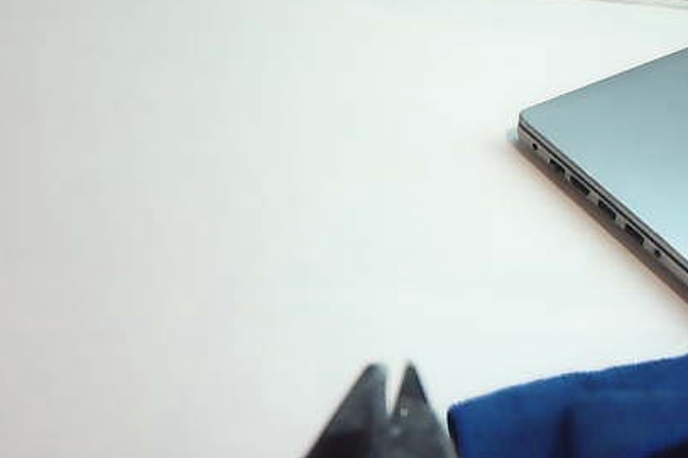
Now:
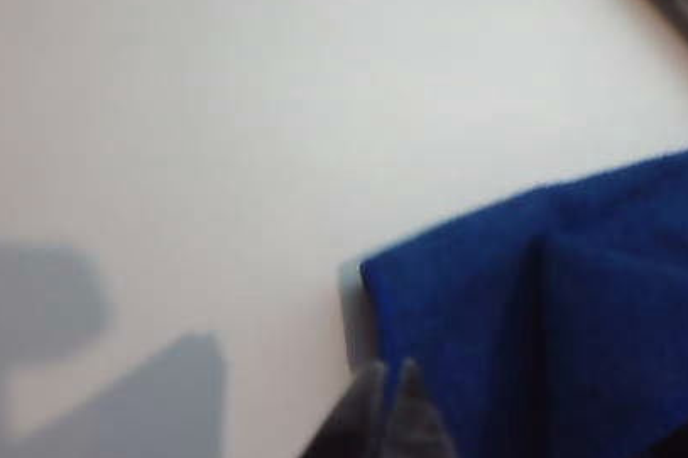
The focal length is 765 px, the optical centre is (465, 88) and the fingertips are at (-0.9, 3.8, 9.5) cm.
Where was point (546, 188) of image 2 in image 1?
[575, 373]
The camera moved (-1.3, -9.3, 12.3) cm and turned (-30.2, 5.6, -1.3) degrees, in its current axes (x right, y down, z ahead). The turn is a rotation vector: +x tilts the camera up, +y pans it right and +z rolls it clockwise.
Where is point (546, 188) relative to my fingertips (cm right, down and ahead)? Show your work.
In image 1: (575, 373)
Lens distortion: small
With the camera's turn undone = (575, 373) rotated by (30.2, -5.6, 1.3) degrees = (493, -43)
Disparity in y = -43 - 188 = -231 px
Pixels from centre = -43 - 88 = -131 px
Depth = (focal length × move down - pixels from centre × move ahead) / disparity = (765 × (-9.3) - (-131) × 12.3) / (-231) = (-7114.5 - (-1611.3)) / (-231) = -5503.2 / (-231) = 23.8 cm
Right of the camera = (x - centre x) × depth / focal length = (546 - 465) × 23.8 / 765 = 2.5 cm
Down from the camera = (y - centre y) × depth / focal length = (188 - 88) × 23.8 / 765 = 3.1 cm
Offset = (right, down, depth) - fingertips = (2.5, 3.1, 23.8) - (-0.9, 3.8, 9.5) = (3.4, -0.7, 14.3) cm
Between the fingers? no
